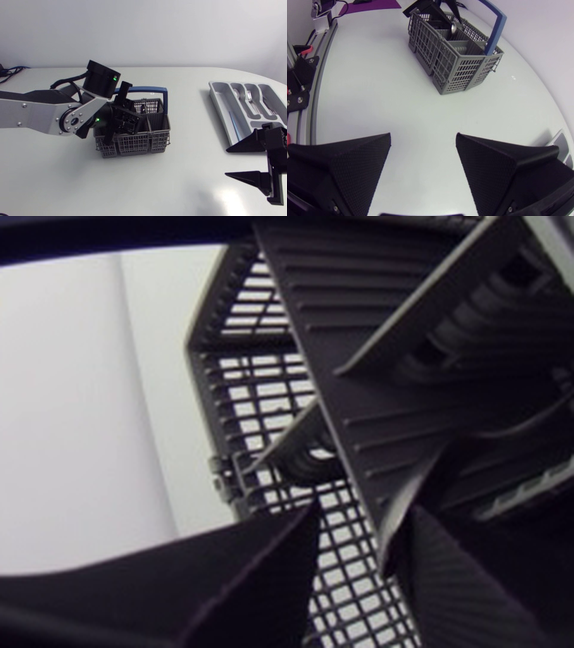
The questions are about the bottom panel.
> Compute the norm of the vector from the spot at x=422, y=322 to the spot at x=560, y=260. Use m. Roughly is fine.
0.05m
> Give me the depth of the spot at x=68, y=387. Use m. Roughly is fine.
0.66m
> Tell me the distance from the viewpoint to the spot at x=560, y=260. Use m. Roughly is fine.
0.08m
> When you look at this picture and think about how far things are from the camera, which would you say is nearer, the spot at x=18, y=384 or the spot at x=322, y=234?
the spot at x=322, y=234
